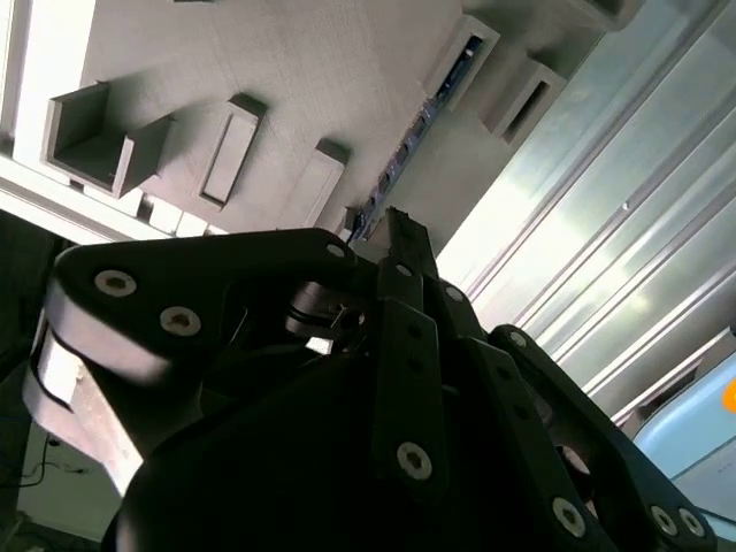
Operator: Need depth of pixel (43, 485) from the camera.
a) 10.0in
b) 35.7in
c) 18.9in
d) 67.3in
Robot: d) 67.3in
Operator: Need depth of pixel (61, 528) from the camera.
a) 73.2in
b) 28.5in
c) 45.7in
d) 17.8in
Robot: a) 73.2in
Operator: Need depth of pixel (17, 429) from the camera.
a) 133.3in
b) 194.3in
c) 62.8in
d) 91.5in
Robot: c) 62.8in
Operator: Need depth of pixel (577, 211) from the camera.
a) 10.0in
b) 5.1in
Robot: a) 10.0in
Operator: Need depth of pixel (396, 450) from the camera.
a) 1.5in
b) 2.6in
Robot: b) 2.6in
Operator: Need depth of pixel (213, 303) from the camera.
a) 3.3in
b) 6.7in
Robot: a) 3.3in
